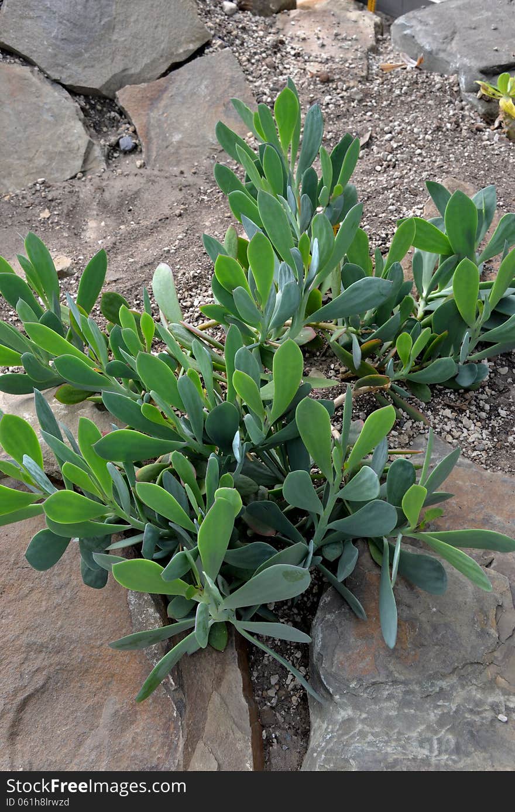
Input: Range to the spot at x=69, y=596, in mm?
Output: About 859 mm
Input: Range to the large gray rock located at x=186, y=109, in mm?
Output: About 1475 mm
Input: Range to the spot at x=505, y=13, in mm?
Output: About 1547 mm
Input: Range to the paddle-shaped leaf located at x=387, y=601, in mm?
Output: About 761 mm
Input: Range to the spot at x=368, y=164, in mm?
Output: About 1304 mm
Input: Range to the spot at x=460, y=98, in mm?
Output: About 1437 mm
